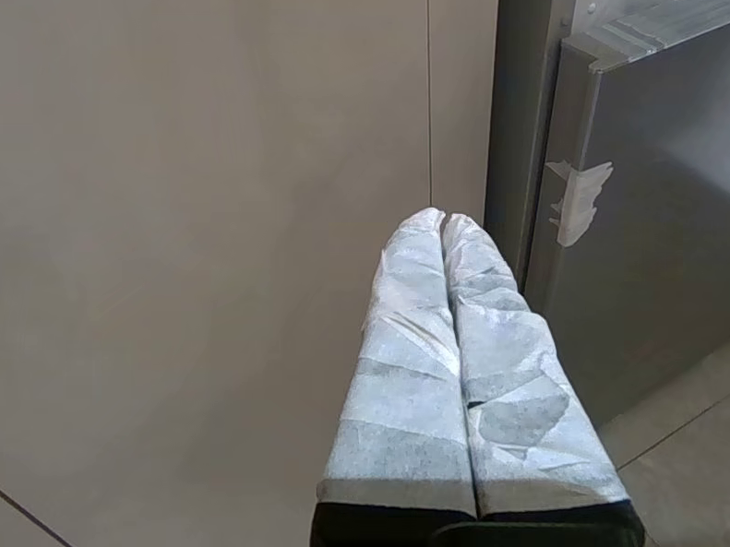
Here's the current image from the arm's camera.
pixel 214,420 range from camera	25.9 inches
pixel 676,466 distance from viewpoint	42.2 inches
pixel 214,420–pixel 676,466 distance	33.5 inches
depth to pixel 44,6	13.0 inches
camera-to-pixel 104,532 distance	27.6 inches
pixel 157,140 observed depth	16.3 inches
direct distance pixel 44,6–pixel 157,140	4.1 inches
